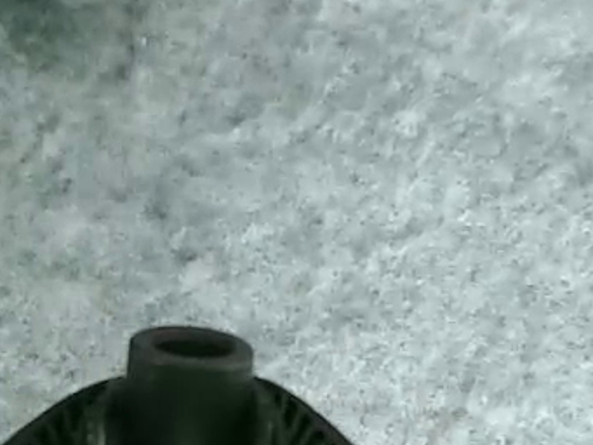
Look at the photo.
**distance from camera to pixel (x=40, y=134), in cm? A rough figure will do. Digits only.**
21

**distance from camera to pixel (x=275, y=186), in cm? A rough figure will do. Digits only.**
22

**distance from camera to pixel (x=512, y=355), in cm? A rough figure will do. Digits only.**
23

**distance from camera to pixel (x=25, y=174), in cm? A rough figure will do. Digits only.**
21

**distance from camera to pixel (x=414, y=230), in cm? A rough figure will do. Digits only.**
22

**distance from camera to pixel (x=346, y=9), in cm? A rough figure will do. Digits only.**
21

